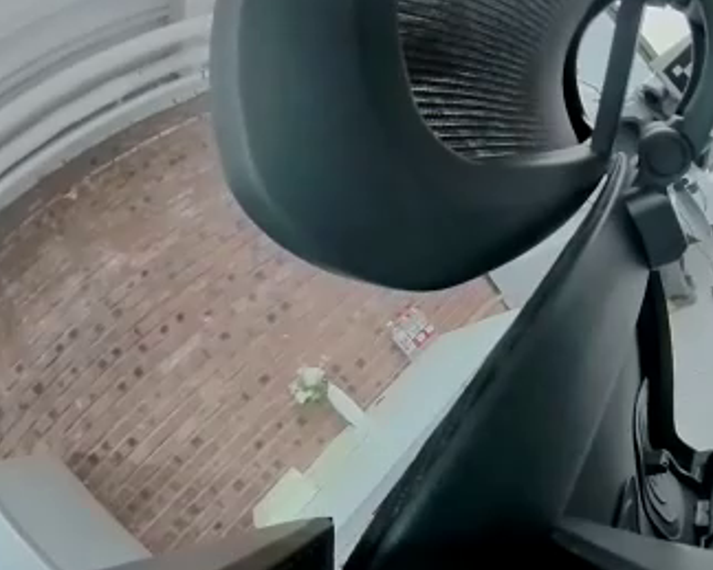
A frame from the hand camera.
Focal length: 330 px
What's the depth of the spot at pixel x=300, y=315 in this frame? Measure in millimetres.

I'd say 1526 millimetres.

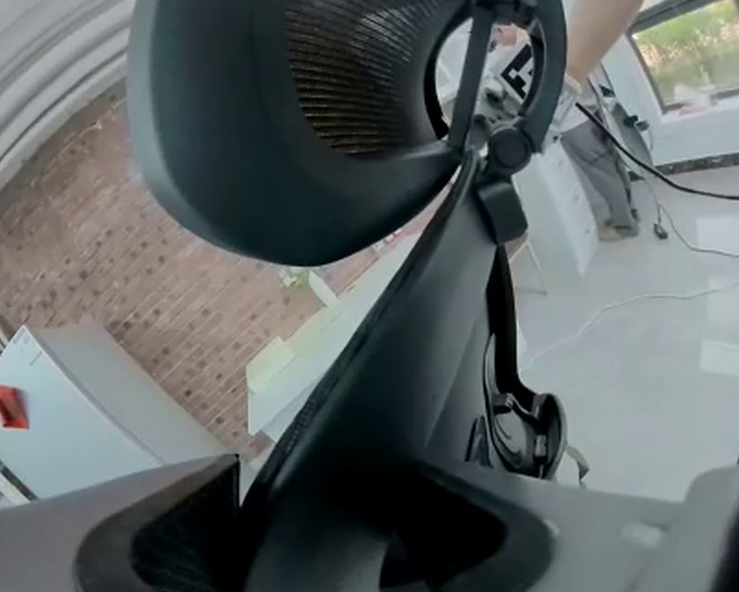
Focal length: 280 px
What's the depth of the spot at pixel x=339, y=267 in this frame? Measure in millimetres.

I'd say 1571 millimetres.

